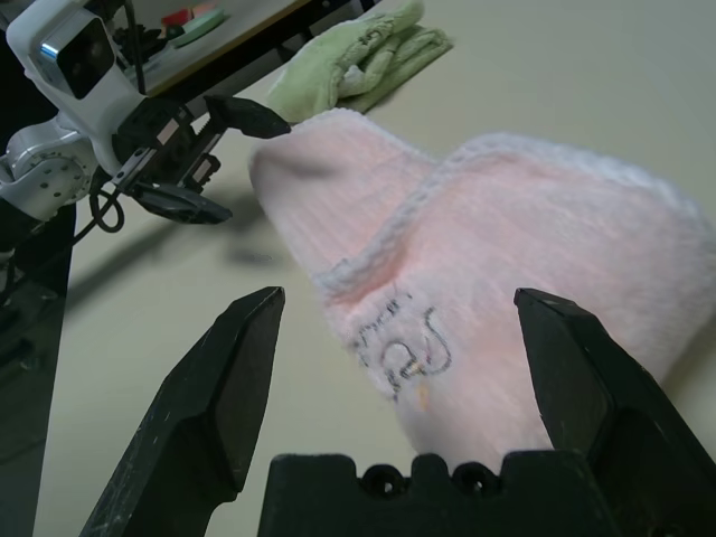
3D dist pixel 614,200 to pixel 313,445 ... 0.162 meters
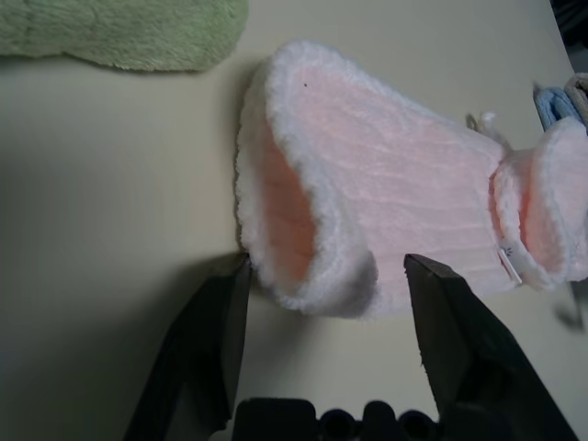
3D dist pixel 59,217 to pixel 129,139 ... 0.035 meters
